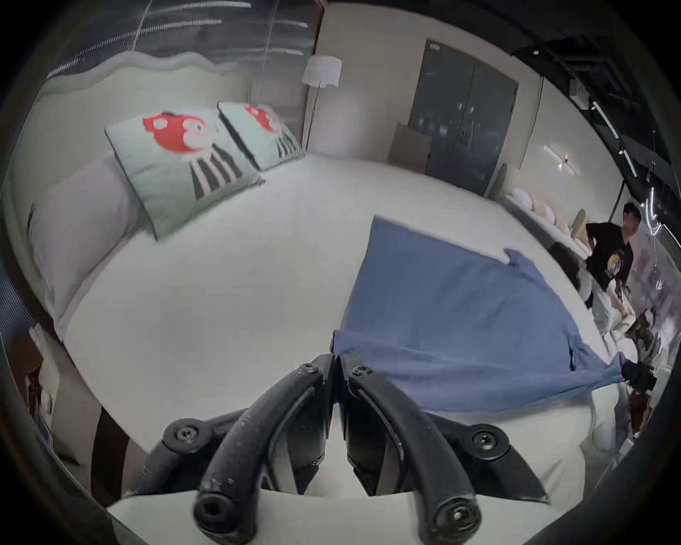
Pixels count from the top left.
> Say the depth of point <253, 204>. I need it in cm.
47.9
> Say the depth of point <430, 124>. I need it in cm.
202.3
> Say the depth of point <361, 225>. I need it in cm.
46.7
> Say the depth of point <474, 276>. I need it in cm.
38.6
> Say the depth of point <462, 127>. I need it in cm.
192.8
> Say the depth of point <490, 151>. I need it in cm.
202.4
